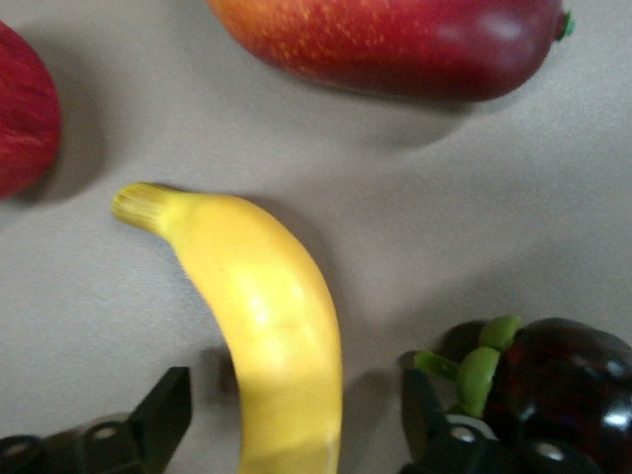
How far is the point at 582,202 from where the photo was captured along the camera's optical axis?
16.0cm

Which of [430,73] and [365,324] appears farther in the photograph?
[365,324]

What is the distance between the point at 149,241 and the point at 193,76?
6.8 centimetres

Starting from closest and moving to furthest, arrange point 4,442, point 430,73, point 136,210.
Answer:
1. point 4,442
2. point 430,73
3. point 136,210

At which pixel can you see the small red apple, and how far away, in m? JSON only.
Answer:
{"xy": [5, 105], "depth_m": 0.127}

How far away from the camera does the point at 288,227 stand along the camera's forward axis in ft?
0.543

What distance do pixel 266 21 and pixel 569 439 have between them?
5.76 inches

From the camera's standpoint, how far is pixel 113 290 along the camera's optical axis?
0.555 feet

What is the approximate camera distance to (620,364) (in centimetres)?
11.8

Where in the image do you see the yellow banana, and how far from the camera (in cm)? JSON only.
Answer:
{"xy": [270, 333], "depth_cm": 13.1}

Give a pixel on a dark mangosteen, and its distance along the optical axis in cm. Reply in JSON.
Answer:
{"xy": [567, 390], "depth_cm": 11.6}

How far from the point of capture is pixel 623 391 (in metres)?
0.114

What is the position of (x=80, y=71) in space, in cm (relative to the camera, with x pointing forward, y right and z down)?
(16.8, -9.4, -6.6)

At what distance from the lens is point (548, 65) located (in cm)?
16.0

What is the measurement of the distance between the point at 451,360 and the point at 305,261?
7.3 cm

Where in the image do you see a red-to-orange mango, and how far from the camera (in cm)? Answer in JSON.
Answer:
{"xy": [394, 30], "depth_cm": 11.5}

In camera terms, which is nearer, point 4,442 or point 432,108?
point 4,442

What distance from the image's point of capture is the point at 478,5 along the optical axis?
111 mm

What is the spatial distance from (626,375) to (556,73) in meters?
0.111

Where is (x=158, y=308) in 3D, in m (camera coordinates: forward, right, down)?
(0.169, -0.063, 0.029)

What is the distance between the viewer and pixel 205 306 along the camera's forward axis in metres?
0.168
